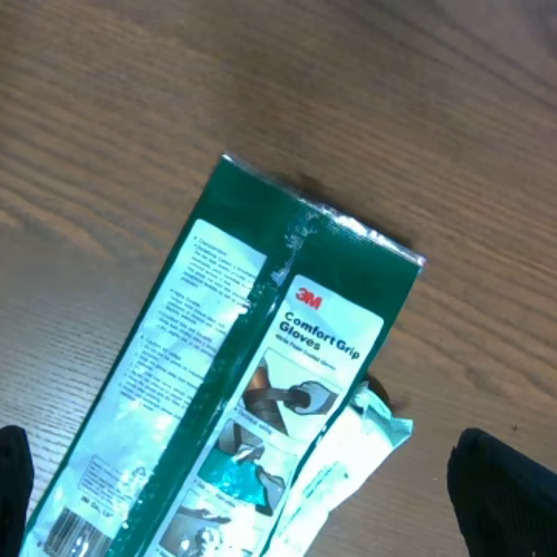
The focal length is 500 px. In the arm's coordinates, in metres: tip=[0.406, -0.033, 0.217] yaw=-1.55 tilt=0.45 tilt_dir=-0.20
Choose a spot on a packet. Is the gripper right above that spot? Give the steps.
Packet: at (280, 291)
Where the gripper would land: (200, 328)
Gap right in the picture ≈ 0.047 m
Gap up in the picture ≈ 0.022 m
Picture right, in the arm's axes = (cos(yaw), sin(yaw)) = (cos(-1.55), sin(-1.55)) = (0.021, -1.000)
Picture up, in the arm's axes = (-sin(yaw), cos(yaw)) = (1.000, 0.021)
Move = gap right · picture right + gap up · picture up = 0.047 · (0.021, -1.000) + 0.022 · (1.000, 0.021) = (0.023, -0.047) m
Target = tip + move = (0.406, -0.033) + (0.023, -0.047) = (0.429, -0.080) m
Length of the move = √(0.023² + (-0.047)²) = 0.052 m
Lined up (within 0.02 m)? 0.052 ≥ 0.02, so no
